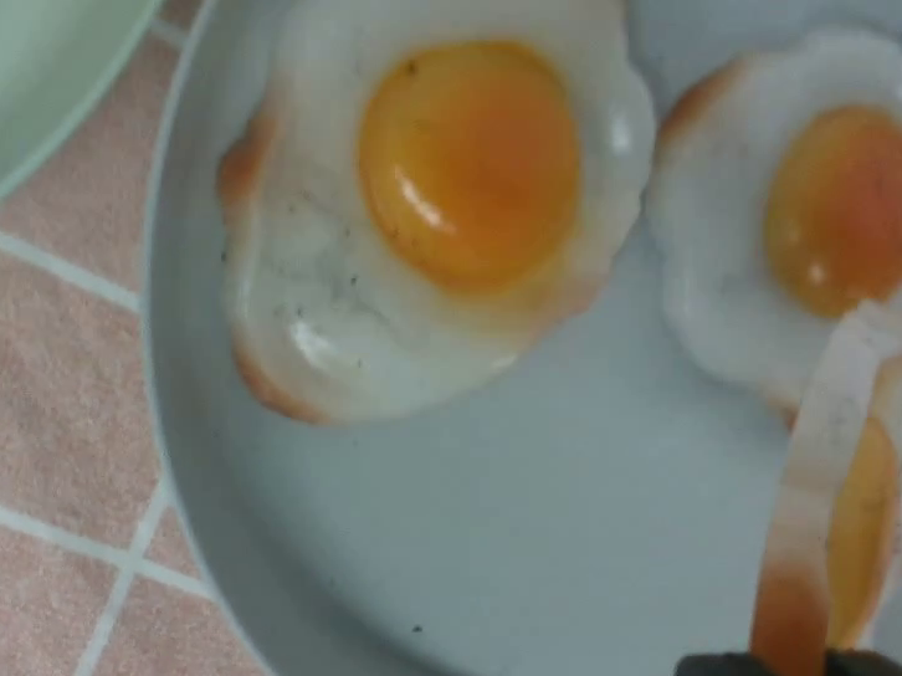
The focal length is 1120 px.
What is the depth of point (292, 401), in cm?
19.0
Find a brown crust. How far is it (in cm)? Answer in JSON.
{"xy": [711, 88], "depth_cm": 20.3}
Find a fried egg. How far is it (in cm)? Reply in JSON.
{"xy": [440, 159], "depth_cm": 18.3}
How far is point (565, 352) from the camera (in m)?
0.204
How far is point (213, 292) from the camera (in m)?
0.178
